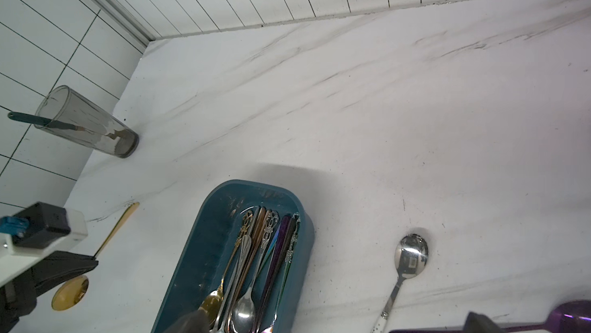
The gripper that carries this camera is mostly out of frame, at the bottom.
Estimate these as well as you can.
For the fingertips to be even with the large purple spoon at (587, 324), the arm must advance 3.8 inches.
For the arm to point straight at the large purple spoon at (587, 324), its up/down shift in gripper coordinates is 5.0 inches down.
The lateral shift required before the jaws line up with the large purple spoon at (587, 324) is 8.7 inches right.
